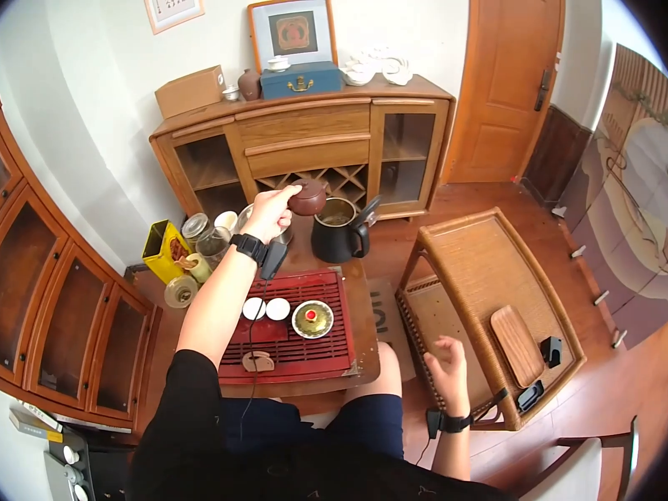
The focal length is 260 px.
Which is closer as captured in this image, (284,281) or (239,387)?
(239,387)

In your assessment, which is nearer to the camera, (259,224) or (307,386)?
(259,224)

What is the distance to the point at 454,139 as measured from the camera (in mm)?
1555

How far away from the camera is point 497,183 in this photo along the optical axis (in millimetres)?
1894

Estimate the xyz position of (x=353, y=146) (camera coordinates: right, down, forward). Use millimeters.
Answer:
(95, -483, 1131)

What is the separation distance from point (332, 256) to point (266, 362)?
0.355 meters

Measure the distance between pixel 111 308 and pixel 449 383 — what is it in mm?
1408

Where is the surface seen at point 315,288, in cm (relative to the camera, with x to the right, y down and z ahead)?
(-4.5, 9.4, 62.4)

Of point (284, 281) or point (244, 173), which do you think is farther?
point (244, 173)

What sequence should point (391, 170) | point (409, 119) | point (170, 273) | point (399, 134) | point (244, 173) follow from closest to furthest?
point (170, 273) < point (244, 173) < point (409, 119) < point (399, 134) < point (391, 170)

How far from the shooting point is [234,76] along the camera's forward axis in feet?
3.229

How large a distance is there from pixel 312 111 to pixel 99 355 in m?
1.488

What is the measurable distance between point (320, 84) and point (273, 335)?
0.934 meters

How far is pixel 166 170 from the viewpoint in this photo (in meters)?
0.985

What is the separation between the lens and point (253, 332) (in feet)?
1.797

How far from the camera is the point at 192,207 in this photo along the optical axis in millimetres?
1204

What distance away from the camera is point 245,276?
1.354ft

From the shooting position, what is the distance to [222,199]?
1.489 metres

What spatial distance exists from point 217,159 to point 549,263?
104.20 inches

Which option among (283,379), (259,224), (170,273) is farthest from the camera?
(170,273)

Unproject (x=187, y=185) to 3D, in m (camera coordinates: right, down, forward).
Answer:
(-0.721, -0.326, 1.095)

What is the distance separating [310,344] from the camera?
54.8 centimetres

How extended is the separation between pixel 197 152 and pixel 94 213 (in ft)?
2.363
